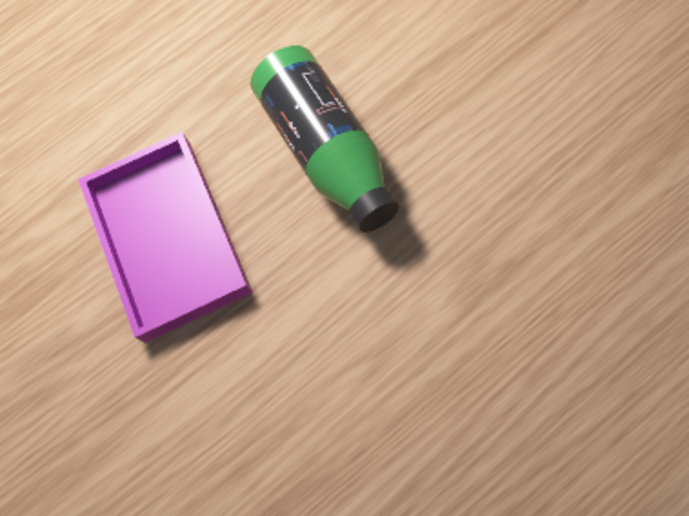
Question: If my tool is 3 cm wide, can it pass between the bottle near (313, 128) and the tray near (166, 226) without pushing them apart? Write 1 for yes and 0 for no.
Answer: 1

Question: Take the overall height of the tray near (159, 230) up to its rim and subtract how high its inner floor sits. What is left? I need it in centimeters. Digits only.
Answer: 1

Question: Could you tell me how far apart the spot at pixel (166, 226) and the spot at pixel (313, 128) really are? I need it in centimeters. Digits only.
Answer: 13

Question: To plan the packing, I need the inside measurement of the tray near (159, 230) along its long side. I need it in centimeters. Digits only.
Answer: 12

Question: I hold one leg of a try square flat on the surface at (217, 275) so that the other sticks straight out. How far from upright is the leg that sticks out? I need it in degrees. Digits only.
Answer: 0

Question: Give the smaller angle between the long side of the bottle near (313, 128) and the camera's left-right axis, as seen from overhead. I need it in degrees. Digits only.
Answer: 60

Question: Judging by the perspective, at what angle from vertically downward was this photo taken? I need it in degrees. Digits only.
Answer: 22

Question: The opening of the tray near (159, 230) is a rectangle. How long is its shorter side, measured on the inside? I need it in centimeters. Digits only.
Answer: 7

